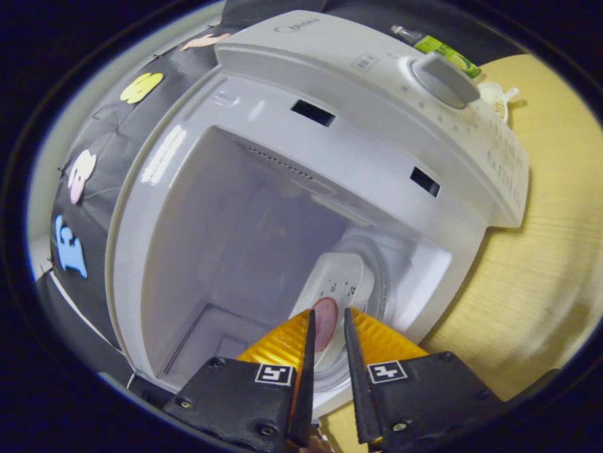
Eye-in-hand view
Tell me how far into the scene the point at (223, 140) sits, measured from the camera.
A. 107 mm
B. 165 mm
A
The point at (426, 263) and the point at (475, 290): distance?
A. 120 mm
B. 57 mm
B
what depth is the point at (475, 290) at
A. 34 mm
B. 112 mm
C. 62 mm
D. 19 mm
B
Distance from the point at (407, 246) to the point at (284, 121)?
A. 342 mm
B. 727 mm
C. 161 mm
C
